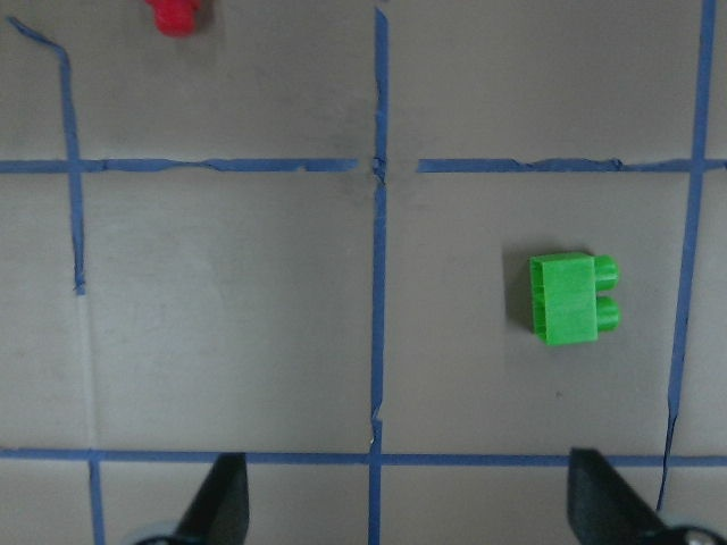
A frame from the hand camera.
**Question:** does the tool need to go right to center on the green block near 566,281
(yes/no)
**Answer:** yes

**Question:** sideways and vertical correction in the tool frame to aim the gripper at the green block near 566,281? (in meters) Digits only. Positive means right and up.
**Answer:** [0.134, 0.026]

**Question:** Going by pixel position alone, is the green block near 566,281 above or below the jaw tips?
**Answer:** above

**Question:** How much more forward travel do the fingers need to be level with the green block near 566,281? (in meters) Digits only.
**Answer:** 0.232

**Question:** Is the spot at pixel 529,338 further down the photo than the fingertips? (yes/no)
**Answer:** no

